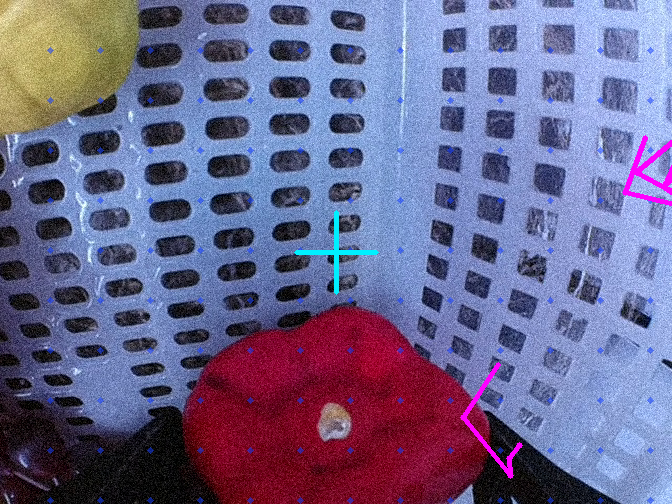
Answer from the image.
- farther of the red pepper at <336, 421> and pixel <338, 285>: pixel <338, 285>
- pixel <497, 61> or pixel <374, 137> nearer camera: pixel <497, 61>
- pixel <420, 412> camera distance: 3 inches
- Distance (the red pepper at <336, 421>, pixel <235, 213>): 2 inches
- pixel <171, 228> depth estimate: 3 inches
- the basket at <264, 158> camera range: 3 inches
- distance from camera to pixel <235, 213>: 4 inches
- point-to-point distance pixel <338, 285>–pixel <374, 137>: 2 inches
